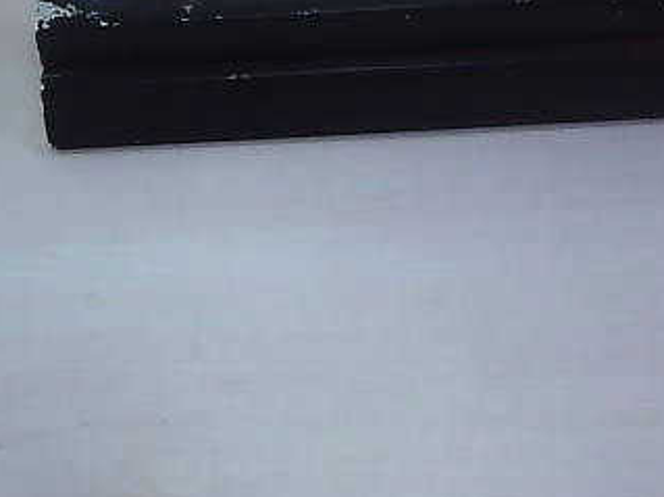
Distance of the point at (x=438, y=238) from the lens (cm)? 33 centimetres
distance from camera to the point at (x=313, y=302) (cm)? 30 centimetres
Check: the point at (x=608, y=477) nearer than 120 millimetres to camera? Nope
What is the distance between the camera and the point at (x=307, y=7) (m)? 0.35 metres
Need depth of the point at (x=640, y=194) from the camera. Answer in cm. 35 centimetres
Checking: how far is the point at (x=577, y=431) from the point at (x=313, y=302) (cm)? 8 centimetres
